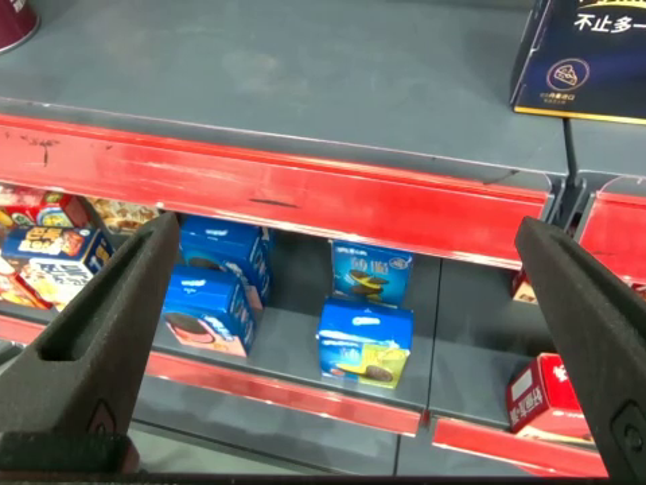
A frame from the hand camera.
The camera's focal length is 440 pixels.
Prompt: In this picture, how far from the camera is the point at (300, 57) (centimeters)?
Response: 25.9 centimeters

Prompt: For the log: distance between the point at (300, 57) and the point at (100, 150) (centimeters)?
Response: 12.5 centimeters

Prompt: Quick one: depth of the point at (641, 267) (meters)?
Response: 0.204 meters

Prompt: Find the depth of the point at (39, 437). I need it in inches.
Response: 2.4 inches

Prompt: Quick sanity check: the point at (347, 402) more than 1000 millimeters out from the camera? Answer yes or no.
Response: No

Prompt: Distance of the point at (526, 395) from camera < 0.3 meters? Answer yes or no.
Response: No

